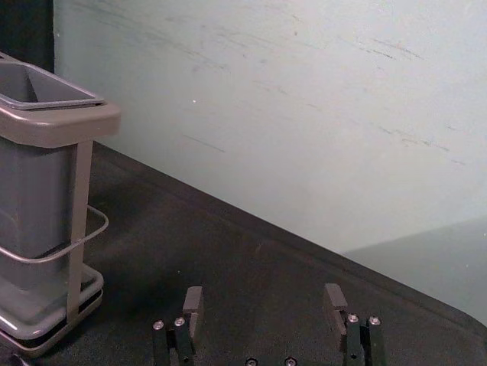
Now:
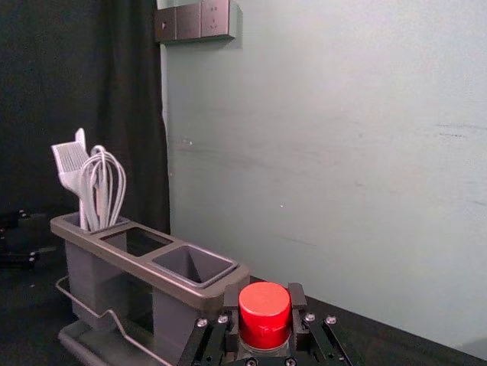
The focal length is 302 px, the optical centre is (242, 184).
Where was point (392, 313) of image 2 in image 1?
[282, 225]
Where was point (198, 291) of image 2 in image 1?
[14, 112]
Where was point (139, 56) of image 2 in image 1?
out of view
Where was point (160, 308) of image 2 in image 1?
out of view
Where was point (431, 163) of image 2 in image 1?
[357, 81]
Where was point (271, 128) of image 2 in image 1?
out of view
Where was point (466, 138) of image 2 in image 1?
[396, 61]
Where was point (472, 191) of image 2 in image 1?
[384, 117]
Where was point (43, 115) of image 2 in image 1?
out of view
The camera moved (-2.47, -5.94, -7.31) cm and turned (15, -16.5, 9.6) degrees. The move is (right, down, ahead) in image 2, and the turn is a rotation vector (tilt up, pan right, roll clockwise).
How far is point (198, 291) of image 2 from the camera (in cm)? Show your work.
Match in image 1: (14, 112)
Lens distortion: small
With the camera's turn undone = (14, 112) rotated by (-15, 16.5, -9.6) degrees = (129, 223)
Shift in x = 129 − 198 = -69 px
Pixels from centre = 129 − 242 = -113 px
Depth = (focal length × move right − pixels from centre × move ahead) ÷ shift = (302 × (-2.47) − (-113) × (-7.31)) ÷ (-69) = (-745.94 − 826.03) ÷ (-69) = -1571.97 ÷ (-69) = 22.8 cm
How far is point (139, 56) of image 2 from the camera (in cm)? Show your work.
Match in image 1: out of view, so can't triangulate
Estimated depth ≈ 88.0 cm
